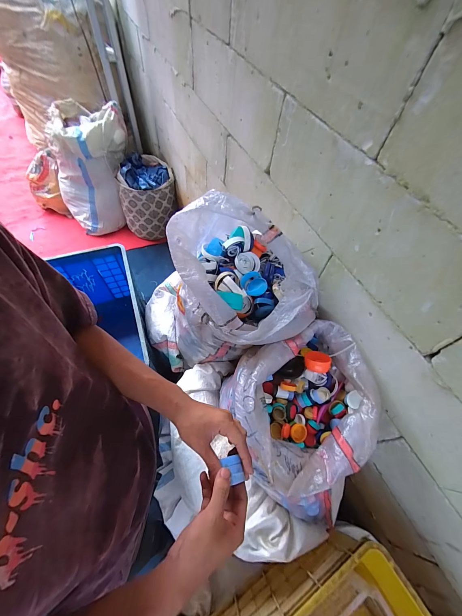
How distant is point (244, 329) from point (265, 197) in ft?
1.476

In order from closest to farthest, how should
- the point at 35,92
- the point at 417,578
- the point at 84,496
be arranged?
the point at 84,496
the point at 417,578
the point at 35,92

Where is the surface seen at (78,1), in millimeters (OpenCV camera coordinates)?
(-874, -1754, 1482)

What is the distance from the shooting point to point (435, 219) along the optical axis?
389 mm

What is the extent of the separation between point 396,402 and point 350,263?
33.1cm

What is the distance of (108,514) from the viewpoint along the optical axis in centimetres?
33.1

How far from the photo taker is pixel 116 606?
0.299 m

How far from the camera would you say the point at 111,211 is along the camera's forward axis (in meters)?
1.919

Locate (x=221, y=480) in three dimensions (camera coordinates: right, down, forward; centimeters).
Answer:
(-1.3, 24.3, 36.5)

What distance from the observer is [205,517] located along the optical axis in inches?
13.45

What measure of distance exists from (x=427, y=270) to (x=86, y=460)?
56.0 centimetres

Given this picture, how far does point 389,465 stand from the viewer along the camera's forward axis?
2.250 feet

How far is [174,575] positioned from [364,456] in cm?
40.8

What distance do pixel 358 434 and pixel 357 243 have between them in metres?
0.392

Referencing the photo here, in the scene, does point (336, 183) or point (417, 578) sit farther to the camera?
point (417, 578)

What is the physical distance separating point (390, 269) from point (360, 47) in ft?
1.176

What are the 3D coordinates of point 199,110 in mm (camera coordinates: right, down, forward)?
(-129, -824, 1080)

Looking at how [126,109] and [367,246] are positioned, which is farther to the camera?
[126,109]

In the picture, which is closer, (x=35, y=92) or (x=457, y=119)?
(x=457, y=119)

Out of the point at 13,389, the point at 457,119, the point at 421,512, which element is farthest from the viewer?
the point at 421,512

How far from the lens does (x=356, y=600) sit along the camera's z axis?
660 mm

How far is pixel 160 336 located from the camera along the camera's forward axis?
1.002 metres

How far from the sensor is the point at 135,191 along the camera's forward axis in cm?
170.3
